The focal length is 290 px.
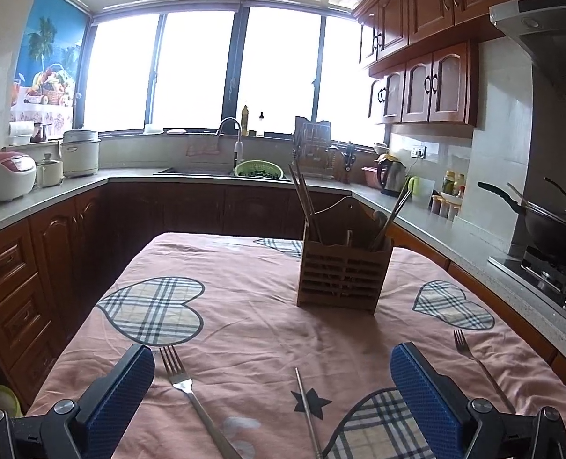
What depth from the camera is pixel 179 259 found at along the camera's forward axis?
57.0 cm

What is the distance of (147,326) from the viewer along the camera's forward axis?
0.354 meters

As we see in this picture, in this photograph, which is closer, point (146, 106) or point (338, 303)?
point (338, 303)

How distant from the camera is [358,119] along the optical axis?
202.6 centimetres

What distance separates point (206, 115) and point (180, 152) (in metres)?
0.353

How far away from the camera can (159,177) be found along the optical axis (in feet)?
4.752

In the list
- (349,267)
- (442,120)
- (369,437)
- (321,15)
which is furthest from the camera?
(321,15)

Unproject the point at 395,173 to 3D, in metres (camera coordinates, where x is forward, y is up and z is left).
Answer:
(1.769, 0.365, -0.718)

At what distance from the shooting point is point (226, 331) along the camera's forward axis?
1.212ft

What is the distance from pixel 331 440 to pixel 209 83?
226.0 cm

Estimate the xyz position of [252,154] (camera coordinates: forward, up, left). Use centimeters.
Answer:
(194.4, 51.2, 20.0)

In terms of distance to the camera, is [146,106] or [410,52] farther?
[146,106]

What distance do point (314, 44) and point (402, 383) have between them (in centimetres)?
229.6

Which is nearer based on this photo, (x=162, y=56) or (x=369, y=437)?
(x=369, y=437)

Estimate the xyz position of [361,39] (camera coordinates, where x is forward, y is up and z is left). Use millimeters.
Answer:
(1831, 1442, -603)

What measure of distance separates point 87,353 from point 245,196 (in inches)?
50.16

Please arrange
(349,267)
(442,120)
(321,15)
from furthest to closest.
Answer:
(321,15) > (442,120) > (349,267)

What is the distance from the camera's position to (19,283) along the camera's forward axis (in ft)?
2.280

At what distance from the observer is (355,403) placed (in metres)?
0.269

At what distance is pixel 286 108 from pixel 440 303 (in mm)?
1836

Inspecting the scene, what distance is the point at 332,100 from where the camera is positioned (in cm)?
198.9

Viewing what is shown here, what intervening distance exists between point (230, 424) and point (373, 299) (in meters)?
0.304

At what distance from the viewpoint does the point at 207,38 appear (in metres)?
1.869
